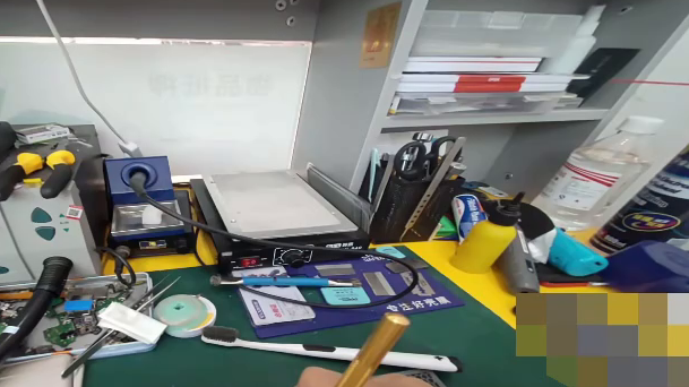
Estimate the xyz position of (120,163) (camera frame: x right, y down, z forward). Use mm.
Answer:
(-236, -47, 346)

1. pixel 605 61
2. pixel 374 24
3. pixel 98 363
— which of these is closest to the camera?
pixel 98 363

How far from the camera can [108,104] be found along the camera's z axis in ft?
1.351

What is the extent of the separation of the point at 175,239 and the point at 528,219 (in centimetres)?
39.5

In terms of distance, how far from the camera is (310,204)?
0.414 metres

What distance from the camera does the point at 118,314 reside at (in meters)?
0.226

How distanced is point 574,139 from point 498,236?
0.305m

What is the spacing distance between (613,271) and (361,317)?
0.268 metres

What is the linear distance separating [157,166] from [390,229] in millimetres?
281

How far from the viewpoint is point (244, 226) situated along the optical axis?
347mm

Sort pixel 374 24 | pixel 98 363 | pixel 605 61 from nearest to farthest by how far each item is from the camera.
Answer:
pixel 98 363, pixel 374 24, pixel 605 61

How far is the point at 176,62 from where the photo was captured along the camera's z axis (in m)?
0.436

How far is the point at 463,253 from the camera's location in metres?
0.428

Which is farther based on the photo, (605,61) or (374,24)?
(605,61)

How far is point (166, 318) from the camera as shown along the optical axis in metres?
0.245

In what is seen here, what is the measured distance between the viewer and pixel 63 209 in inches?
9.03

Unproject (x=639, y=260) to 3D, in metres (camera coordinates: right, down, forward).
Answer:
(0.259, 0.088, 0.432)

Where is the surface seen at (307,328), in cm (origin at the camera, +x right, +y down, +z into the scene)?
(-2.8, 14.7, 29.1)

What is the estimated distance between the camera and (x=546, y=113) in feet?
1.726

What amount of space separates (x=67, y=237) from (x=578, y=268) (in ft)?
1.581

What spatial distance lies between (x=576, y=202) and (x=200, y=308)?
0.490 metres
